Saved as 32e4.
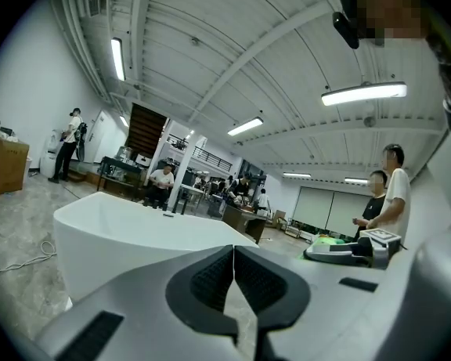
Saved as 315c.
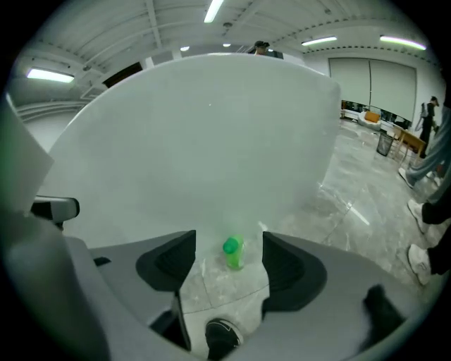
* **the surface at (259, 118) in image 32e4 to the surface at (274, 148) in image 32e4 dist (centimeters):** 193
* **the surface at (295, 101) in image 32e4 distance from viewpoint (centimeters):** 181
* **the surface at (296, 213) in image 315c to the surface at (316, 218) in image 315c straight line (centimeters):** 11
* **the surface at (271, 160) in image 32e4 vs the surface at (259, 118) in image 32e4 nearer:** surface at (259, 118) in image 32e4
